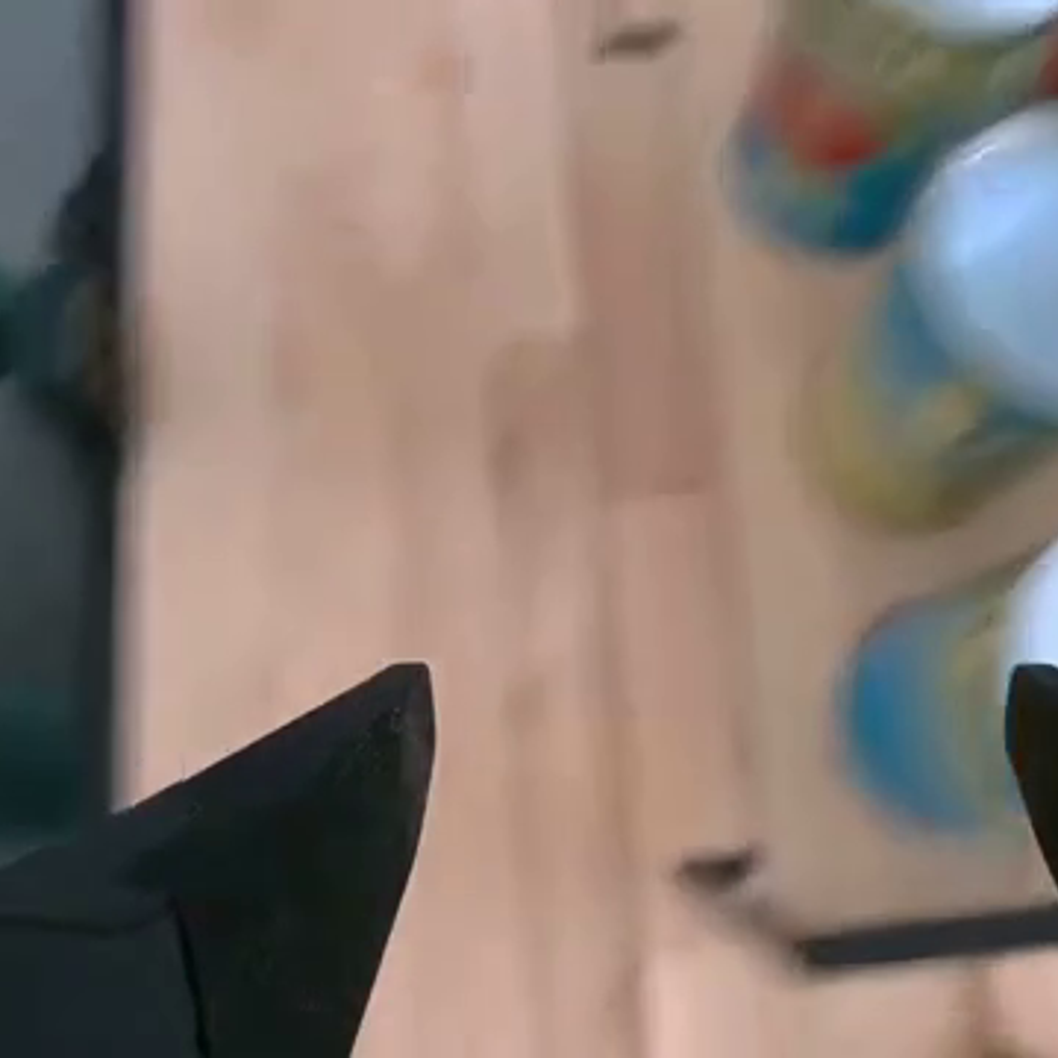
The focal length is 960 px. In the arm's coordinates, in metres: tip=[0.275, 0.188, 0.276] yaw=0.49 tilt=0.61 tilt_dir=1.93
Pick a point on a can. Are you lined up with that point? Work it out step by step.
Can: at (1035, 339)
Spot straight below the gripper: (606, 752)
Error right in the image ≈ 0.069 m
Error up in the image ≈ 0.073 m
Image right, in the arm's axes = (cos(yaw), sin(yaw)) = (cos(0.49), sin(0.49)) = (0.882, 0.471)
Image up, in the arm's axes = (-sin(yaw), cos(yaw)) = (-0.471, 0.882)
Move = error right × image right + error up × image up = 0.069 × (0.882, 0.471) + 0.073 × (-0.471, 0.882) = (0.026, 0.097) m
New position = tip + move = (0.275, 0.188) + (0.026, 0.097) = (0.301, 0.285) m
Length of the move = √(0.026² + 0.097²) = 0.100 m
Lined up (within 0.02 m)? 0.100 ≥ 0.02, so no
